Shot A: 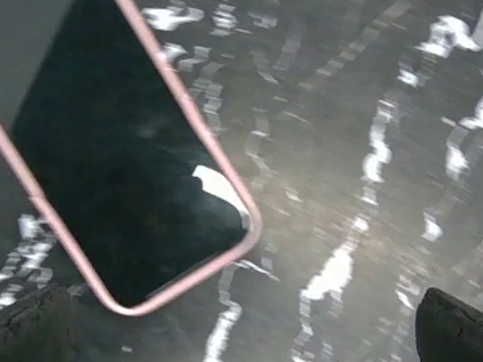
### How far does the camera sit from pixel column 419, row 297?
267 mm

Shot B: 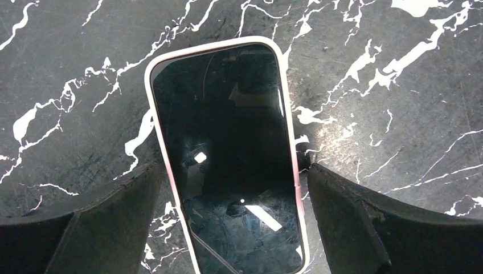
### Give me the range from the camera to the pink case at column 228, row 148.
142 mm

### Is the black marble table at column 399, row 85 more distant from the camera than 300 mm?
no

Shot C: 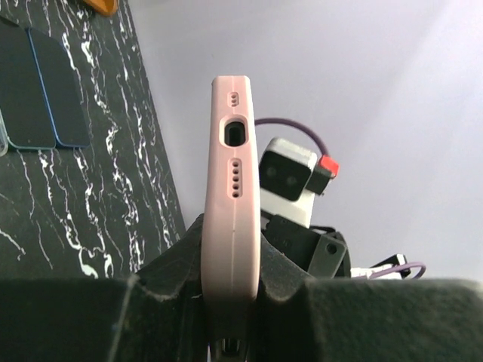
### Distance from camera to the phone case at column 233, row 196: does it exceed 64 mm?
yes

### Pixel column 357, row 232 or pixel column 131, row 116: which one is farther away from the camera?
pixel column 357, row 232

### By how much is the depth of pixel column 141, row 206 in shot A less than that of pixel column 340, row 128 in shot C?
493 mm

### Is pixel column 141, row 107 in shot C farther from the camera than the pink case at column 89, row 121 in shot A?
yes

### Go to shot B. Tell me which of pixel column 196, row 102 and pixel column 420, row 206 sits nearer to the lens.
pixel column 196, row 102

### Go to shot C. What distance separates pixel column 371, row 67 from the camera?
708 mm

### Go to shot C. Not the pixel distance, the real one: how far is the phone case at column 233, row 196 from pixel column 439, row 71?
769 mm

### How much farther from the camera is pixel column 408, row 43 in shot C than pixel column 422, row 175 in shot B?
540 mm

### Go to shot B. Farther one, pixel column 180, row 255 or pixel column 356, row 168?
pixel column 180, row 255

